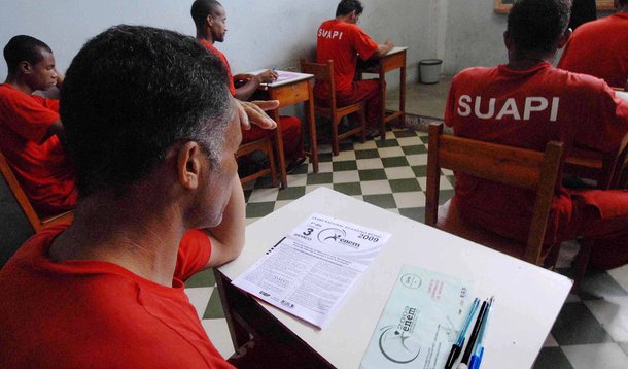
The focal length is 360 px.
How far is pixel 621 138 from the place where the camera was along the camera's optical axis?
4.44 ft

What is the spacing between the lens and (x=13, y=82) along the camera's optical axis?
1.93 meters

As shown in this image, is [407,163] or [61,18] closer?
[61,18]

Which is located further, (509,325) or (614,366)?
(614,366)

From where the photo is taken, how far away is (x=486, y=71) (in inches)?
53.3

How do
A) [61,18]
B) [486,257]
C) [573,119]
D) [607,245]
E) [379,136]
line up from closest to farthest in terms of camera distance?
[486,257] → [573,119] → [607,245] → [61,18] → [379,136]

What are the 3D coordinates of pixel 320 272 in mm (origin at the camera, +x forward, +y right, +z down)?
(882, 17, 218)

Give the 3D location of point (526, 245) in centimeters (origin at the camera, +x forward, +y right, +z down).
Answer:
(128, 76, 22)

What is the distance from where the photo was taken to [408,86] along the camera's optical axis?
5.34 metres

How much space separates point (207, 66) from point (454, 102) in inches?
47.1

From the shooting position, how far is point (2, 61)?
2199 mm

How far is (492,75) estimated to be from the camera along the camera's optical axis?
1.32m

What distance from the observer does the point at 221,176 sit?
2.09ft

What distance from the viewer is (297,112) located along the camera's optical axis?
13.4 ft

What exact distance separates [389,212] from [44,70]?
82.2 inches

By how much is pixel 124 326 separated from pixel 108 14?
2.92 m

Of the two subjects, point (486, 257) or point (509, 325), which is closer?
point (509, 325)

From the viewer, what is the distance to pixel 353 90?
11.6 feet

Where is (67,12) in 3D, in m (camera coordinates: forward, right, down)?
(2.45, -1.70, -1.18)

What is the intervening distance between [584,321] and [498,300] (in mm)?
1168

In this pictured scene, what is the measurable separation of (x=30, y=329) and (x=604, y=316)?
6.60 ft

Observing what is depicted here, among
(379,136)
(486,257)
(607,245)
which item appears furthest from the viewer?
(379,136)

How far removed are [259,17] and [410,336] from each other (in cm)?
341
